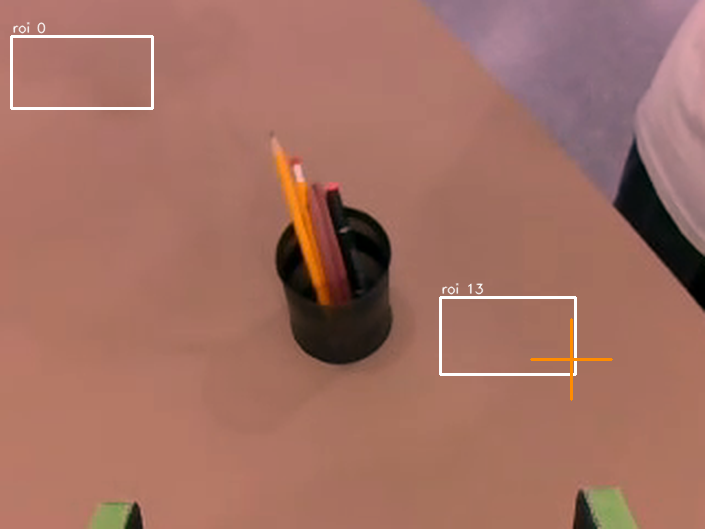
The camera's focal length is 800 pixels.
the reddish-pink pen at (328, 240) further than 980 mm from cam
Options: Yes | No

No

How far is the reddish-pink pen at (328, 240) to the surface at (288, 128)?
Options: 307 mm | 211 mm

211 mm

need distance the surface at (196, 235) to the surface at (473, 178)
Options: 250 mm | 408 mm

250 mm

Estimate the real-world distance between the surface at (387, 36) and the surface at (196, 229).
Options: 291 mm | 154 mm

291 mm

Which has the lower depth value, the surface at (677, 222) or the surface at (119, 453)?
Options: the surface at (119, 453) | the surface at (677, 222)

the surface at (119, 453)

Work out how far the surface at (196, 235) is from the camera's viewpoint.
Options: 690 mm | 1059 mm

690 mm

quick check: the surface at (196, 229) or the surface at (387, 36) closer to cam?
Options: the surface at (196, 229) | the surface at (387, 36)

the surface at (196, 229)

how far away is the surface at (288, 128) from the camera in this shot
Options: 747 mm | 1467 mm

747 mm

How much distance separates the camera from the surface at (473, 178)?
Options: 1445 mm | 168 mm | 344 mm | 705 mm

705 mm

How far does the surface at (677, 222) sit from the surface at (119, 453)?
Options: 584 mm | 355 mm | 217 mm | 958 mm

584 mm

